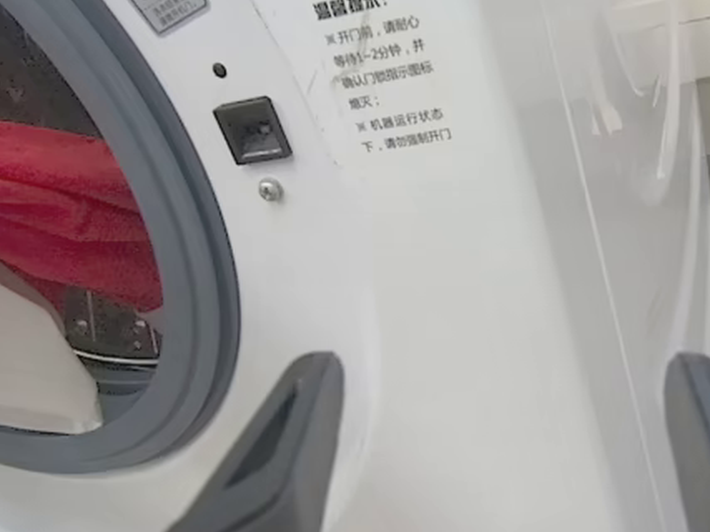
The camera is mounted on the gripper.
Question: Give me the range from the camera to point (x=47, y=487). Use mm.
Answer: 463 millimeters

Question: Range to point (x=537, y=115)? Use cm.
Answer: 23.2 centimeters

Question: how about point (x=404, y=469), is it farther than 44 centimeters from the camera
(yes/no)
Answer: No

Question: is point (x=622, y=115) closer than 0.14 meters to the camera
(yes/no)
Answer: No

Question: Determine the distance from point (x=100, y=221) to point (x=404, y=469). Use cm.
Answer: 15.6 centimeters

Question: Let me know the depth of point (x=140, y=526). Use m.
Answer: 0.446 meters

